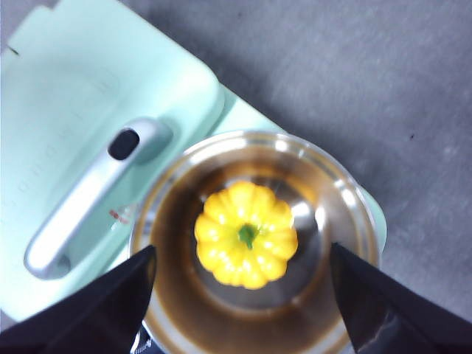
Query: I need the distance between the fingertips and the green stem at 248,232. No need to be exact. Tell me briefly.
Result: Close to 12 centimetres.
